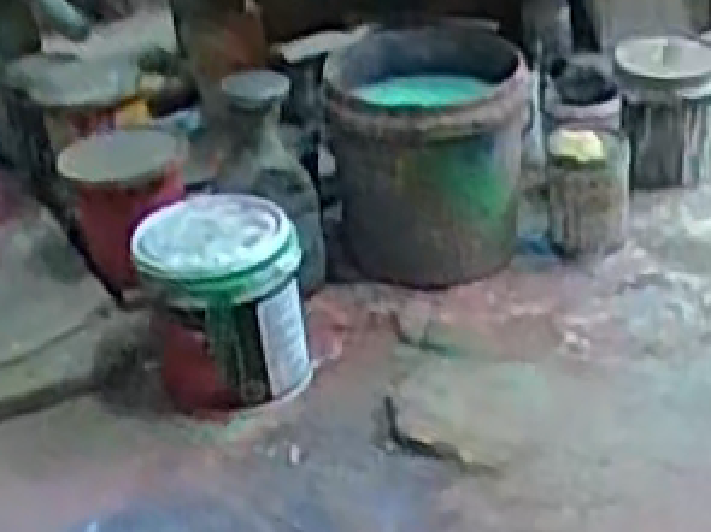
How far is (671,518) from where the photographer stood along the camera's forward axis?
4.869 feet

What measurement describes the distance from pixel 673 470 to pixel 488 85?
60.8cm

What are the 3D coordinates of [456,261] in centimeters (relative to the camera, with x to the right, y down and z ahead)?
(13.6, -0.7, 196.5)

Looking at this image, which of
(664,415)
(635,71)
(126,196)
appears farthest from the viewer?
(635,71)

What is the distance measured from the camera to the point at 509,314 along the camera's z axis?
1.894 metres

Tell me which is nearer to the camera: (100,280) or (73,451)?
(73,451)

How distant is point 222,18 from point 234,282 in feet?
3.437

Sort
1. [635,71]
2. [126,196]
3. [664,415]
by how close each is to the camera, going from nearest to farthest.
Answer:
[664,415], [126,196], [635,71]

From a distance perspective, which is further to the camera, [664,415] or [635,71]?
[635,71]

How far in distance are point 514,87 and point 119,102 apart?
55.7 centimetres

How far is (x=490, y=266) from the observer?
198.3cm

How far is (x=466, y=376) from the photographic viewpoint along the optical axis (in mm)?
1770

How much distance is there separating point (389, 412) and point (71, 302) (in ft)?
1.745

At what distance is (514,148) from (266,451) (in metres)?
0.580

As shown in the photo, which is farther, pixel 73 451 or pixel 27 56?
pixel 27 56

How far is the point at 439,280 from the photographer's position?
198.0 centimetres

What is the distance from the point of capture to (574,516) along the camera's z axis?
1507 millimetres

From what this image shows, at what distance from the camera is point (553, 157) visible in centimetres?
205.2

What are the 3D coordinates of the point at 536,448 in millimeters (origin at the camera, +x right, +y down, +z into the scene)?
(203, 206, 1627)

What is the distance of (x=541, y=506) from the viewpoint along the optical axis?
60.04 inches

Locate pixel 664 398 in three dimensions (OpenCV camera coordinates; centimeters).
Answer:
(36.1, 15.5, 168.9)

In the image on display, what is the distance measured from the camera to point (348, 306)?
75.78 inches

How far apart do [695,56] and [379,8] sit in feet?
1.684
